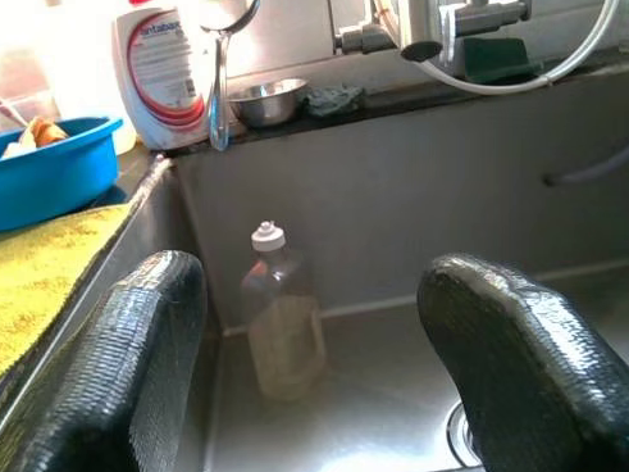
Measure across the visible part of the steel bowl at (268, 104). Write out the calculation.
Real size: about 7.1 cm
Endpoints: (234, 113), (304, 95)
Apparent size = sqrt((304 - 234)^2 + (113 - 95)^2) = 72 px
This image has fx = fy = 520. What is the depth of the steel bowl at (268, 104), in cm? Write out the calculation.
Distance from the camera = focal length * real size / apparent size = 520 * 7.1 / 72 = 51.3 cm
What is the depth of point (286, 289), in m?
0.469
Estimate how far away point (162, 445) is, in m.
0.070
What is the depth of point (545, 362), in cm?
6.4
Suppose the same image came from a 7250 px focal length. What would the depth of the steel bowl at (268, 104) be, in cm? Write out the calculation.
Distance from the camera = focal length * real size / apparent size = 7250 * 7.1 / 72 = 714.9 cm
